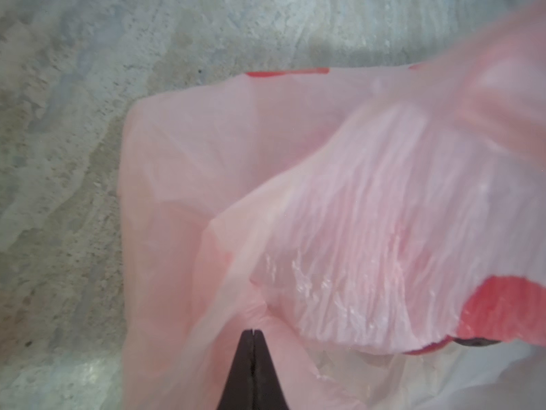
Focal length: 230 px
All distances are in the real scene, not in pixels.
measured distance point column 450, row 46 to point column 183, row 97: 0.230 meters.
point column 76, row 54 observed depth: 0.096 meters.
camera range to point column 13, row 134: 0.086 meters.
